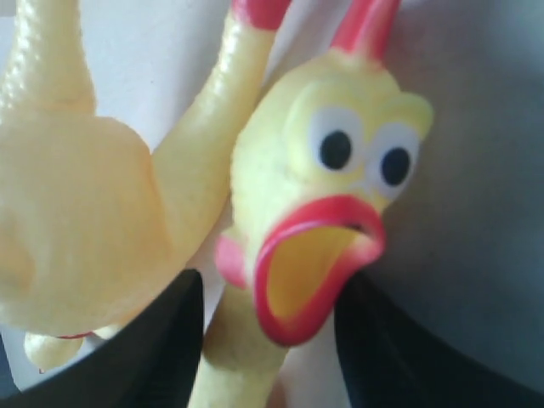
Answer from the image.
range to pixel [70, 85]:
143mm
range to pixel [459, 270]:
102mm
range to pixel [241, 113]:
124mm
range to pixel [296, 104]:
82mm
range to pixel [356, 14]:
85mm
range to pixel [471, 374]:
67mm
